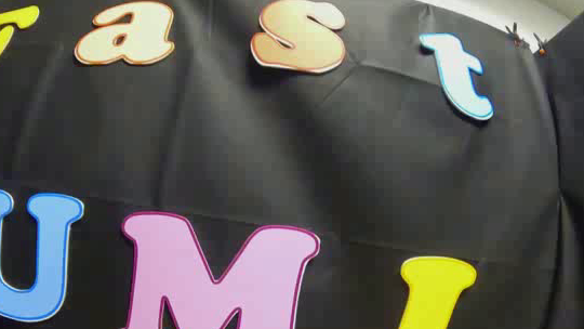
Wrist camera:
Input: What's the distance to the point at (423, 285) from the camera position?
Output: Depth: 23.3 inches.
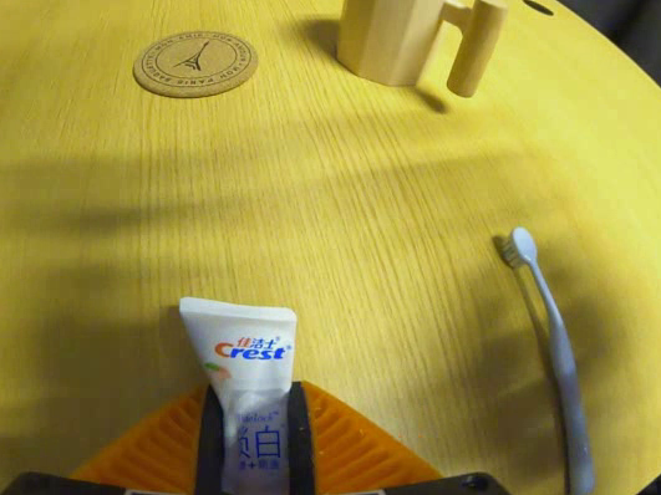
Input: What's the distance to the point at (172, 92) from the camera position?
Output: Depth: 8.8 inches.
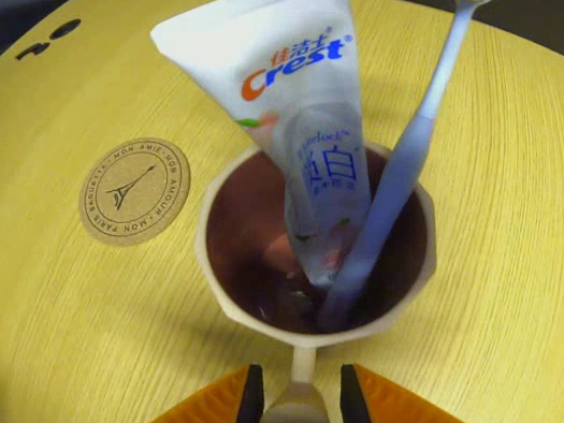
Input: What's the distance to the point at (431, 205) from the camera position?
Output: Depth: 4.1 inches.
